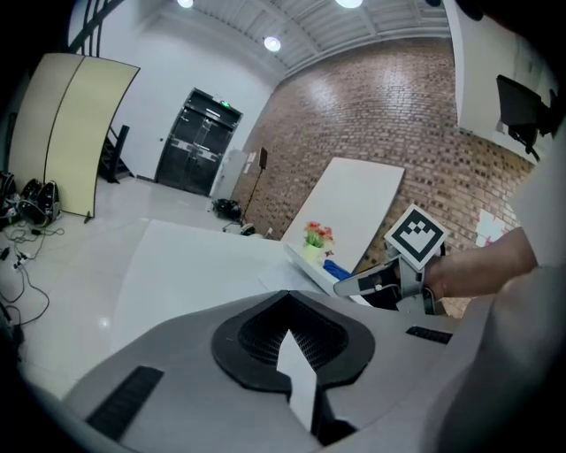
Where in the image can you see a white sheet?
[299,376]

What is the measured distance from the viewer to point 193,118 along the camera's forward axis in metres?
3.07

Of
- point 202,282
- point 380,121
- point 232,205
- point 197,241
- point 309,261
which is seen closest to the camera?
point 202,282

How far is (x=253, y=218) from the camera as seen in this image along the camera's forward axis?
2817mm

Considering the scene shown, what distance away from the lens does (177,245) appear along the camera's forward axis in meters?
0.31

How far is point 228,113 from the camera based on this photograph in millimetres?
3597

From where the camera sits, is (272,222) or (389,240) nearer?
(389,240)

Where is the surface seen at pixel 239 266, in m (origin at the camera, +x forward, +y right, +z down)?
(0.365, -0.136, 0.120)

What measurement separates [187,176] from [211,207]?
165.3 cm

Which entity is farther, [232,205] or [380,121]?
[232,205]

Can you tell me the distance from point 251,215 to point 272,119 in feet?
9.57

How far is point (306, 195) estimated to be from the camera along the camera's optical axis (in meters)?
1.91

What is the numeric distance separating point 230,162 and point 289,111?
7.229 feet

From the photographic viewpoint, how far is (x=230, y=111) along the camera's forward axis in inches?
141.02

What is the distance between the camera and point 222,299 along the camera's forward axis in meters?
0.23

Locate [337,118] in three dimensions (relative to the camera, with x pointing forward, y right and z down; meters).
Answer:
(1.721, 0.811, -1.705)

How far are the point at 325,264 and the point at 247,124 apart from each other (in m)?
5.49

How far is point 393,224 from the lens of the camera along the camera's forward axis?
107.5 centimetres
